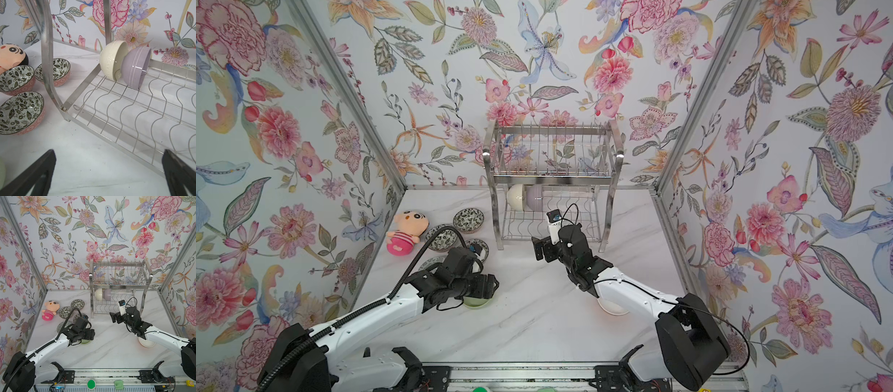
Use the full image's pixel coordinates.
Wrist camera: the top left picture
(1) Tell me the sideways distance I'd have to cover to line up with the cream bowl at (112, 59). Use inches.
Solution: right by 0.6 in
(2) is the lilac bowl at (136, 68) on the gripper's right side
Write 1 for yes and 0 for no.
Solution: 1
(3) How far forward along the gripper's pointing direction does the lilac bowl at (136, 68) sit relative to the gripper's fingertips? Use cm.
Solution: about 19.6 cm
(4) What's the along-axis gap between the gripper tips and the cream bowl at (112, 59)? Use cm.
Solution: about 22.9 cm
